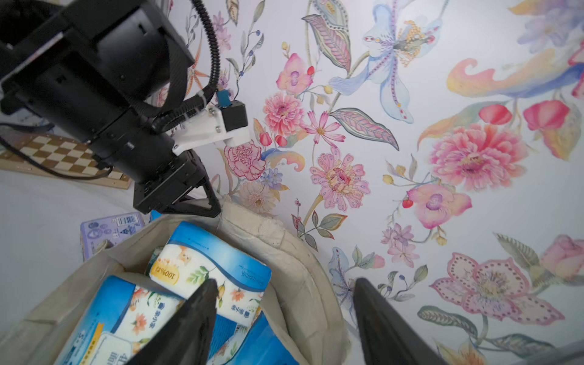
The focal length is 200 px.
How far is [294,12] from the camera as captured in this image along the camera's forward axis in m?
0.469

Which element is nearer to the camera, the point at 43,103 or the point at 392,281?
the point at 43,103

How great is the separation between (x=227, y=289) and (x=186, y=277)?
1.93 inches

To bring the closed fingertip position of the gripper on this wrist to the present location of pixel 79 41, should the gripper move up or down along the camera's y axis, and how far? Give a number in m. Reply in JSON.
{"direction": "up", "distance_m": 0.135}

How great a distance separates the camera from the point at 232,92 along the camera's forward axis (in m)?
0.618

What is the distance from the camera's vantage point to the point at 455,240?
42.3cm

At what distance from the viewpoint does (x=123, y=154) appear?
0.187 meters

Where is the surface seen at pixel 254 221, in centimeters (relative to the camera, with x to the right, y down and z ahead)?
(-4.6, 6.4, 30.4)

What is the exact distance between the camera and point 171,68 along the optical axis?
0.158 m

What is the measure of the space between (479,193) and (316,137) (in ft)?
1.128

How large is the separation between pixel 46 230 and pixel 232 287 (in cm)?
45.2

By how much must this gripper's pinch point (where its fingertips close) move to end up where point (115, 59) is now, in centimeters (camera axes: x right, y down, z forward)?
(-12.5, -12.9, 5.4)

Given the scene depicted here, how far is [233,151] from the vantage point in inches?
26.35

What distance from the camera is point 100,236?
1.305 ft

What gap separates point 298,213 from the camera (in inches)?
23.89

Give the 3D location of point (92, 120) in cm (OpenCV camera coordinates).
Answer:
(-15.7, -4.1, 16.6)

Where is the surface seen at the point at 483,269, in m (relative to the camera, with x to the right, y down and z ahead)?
(0.397, 0.178, 0.409)

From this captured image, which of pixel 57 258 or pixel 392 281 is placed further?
pixel 392 281

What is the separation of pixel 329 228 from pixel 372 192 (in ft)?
0.506

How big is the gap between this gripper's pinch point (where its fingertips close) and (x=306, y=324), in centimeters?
24.8

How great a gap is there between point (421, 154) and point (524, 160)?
0.487 feet

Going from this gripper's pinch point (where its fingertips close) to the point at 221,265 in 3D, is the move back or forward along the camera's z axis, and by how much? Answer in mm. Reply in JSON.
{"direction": "forward", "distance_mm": 154}

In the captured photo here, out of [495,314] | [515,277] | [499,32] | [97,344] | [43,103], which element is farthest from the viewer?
[495,314]

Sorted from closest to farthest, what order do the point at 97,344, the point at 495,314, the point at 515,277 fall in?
1. the point at 97,344
2. the point at 515,277
3. the point at 495,314

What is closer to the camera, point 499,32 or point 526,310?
point 499,32

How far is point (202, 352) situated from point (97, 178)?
24.43 inches

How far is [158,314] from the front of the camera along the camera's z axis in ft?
0.724
